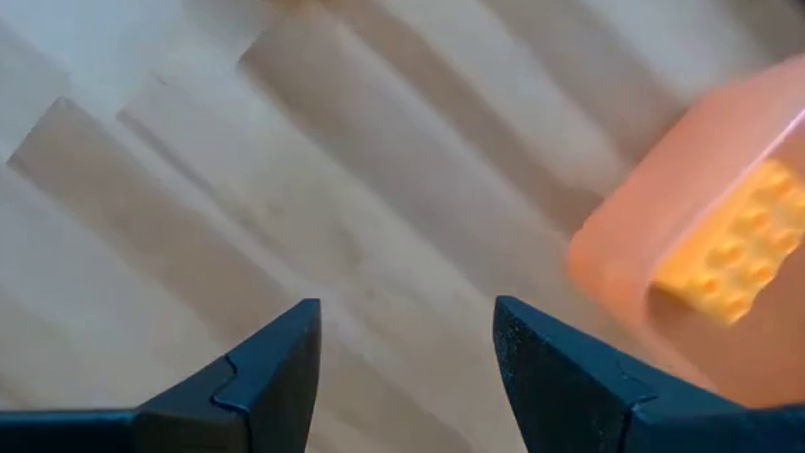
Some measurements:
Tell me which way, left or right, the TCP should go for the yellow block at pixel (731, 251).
Right, no doubt.
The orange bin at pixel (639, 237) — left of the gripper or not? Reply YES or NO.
NO.
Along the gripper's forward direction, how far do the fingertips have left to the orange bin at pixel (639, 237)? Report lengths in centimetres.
Looks like 5.3 centimetres.
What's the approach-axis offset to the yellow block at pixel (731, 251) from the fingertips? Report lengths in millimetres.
The yellow block at pixel (731, 251) is 77 millimetres ahead.
